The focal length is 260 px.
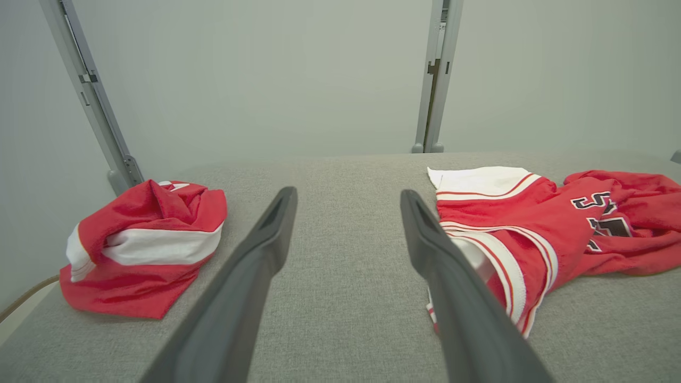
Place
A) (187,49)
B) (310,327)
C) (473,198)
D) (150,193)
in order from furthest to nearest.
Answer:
(187,49)
(473,198)
(150,193)
(310,327)

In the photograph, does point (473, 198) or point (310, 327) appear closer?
point (310, 327)

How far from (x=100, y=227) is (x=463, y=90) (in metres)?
0.902

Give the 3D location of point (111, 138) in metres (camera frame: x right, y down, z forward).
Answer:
(-0.730, -0.145, 0.806)

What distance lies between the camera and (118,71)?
726 millimetres

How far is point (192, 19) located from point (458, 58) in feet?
2.475

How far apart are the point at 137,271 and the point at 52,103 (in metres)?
0.638

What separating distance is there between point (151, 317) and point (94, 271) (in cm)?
6.6

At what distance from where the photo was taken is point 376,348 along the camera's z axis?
0.668 feet

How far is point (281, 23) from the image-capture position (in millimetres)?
700

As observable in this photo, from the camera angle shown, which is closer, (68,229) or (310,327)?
(310,327)

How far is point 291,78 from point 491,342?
816mm

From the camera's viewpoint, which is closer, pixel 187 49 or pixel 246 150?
pixel 187 49

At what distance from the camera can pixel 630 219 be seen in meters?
0.283

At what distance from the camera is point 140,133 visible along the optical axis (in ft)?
2.693

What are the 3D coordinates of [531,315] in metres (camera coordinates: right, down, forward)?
(0.150, 0.104, 0.198)

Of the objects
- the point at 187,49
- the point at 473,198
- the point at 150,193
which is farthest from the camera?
the point at 187,49

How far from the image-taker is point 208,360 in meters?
0.052

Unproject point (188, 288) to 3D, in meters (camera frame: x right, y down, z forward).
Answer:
(-0.147, 0.102, 0.248)

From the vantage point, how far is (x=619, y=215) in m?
0.281

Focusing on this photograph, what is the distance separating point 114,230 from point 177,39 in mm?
703

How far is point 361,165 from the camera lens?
0.461 m

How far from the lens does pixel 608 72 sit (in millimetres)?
785
